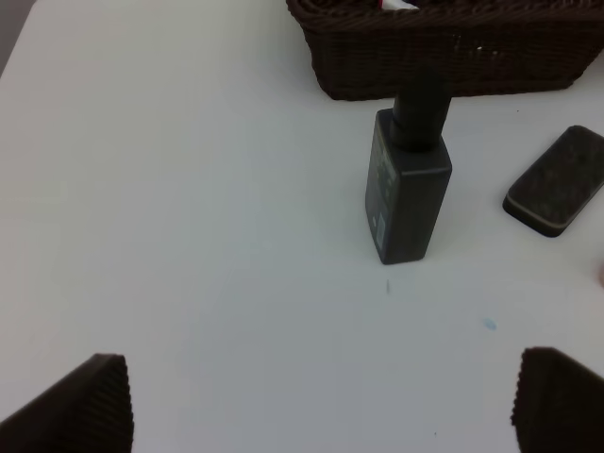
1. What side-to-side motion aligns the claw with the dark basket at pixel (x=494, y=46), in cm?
It's 14.9cm right.
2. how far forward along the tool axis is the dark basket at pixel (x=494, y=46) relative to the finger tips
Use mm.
Approximately 384mm.
